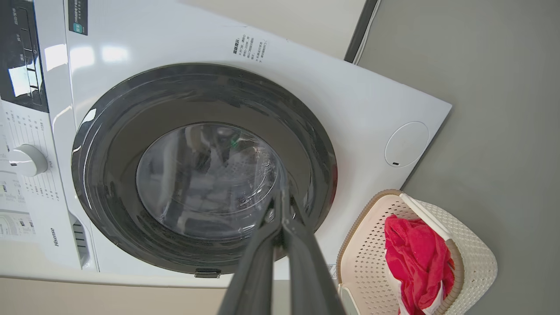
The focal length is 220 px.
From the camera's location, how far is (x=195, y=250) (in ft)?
1.735

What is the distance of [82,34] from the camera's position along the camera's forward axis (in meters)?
0.293

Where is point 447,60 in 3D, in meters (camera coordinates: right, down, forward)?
(0.417, -0.281, 0.512)

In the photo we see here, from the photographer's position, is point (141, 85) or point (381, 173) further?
point (381, 173)

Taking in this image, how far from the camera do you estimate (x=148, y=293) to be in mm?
1339

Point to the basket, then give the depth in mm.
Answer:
[477, 258], 313 mm

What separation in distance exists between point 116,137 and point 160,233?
0.242 m

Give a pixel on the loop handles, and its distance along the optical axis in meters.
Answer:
[427,217], 0.321 meters

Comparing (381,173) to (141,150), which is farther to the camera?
(381,173)

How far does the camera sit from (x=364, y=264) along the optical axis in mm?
546

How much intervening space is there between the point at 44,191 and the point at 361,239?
2.243 feet

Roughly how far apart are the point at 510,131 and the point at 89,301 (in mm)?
1993

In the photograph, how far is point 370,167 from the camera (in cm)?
50.6

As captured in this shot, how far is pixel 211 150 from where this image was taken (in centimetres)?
42.0

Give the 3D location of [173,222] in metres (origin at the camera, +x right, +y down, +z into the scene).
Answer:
(-0.243, 0.113, 0.487)

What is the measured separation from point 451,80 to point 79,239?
93.5cm

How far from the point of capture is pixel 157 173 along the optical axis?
1.348 ft

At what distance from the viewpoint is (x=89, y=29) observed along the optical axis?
0.291 m

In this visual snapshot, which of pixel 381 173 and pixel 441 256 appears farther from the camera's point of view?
pixel 381 173
